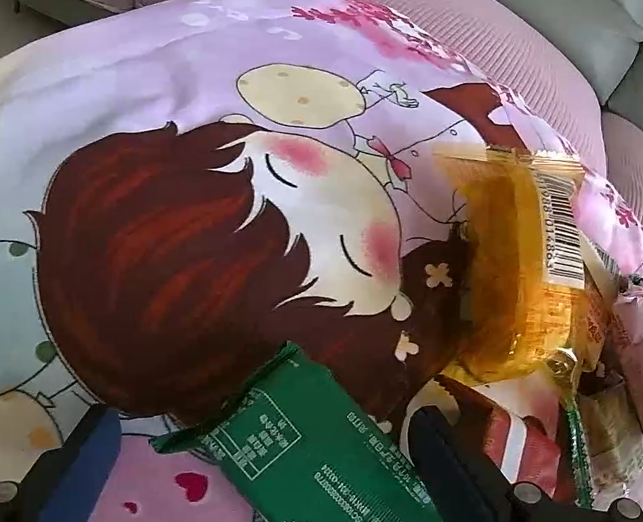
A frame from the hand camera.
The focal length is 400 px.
Which sits closer to the camera, the surface at 102,463 or the surface at 174,210, in this frame? Answer: The surface at 102,463
The flat green foil packet at 316,487 and the surface at 489,258: which of them is farther from the lens? Answer: The surface at 489,258
Given the surface at 278,167 and the surface at 342,40, return the one farther from the camera. Answer: The surface at 342,40
